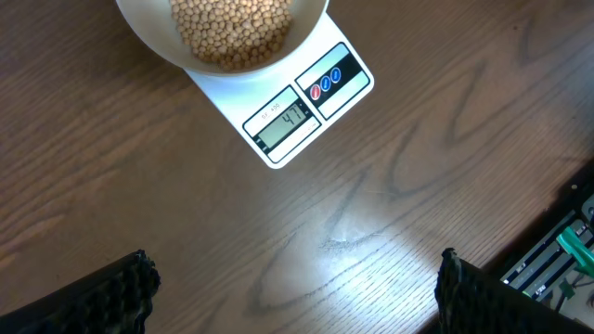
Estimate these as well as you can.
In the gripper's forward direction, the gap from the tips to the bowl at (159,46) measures 18 cm.
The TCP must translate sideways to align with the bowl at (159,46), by 11 cm left.
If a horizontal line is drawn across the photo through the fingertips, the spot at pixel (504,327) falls below it.
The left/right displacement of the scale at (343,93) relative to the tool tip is 5 cm right.
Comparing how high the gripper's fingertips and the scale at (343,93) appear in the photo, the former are lower.
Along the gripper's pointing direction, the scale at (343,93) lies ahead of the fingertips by 26 cm.
